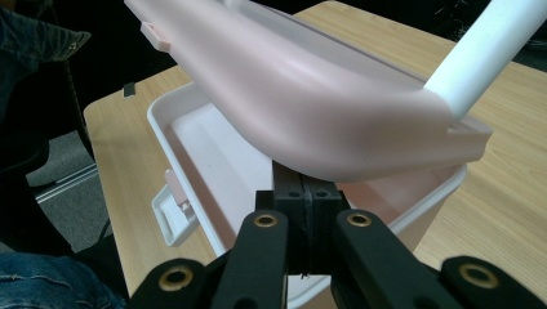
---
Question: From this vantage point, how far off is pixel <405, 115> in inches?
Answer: Close to 3.2 in.

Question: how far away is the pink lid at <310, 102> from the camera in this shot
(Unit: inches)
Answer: About 2.9 in from the camera.

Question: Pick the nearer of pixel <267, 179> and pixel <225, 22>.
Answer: Should be pixel <225, 22>.

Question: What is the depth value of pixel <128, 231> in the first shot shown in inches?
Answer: The camera is 12.7 in from pixel <128, 231> in the first shot shown.

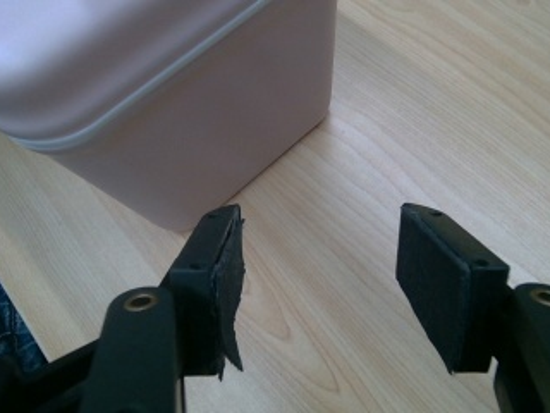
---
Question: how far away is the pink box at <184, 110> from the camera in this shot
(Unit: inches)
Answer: The camera is 6.2 in from the pink box at <184, 110>.

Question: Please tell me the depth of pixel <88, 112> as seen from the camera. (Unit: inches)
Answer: Depth: 5.0 in.

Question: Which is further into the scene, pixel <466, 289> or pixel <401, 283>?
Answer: It's pixel <401, 283>.

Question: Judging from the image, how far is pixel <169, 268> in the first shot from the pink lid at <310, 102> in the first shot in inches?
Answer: About 2.0 in apart.

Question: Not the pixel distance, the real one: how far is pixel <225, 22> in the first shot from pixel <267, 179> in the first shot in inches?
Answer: It's about 5.2 in.

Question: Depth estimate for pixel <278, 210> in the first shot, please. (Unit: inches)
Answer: The camera is 3.1 in from pixel <278, 210> in the first shot.

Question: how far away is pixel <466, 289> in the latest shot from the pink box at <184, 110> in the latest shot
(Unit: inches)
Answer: It's about 5.0 in.

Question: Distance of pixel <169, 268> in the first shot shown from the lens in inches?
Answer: Its depth is about 2.2 in.

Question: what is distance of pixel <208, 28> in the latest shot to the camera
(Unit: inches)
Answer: 5.2 in from the camera.

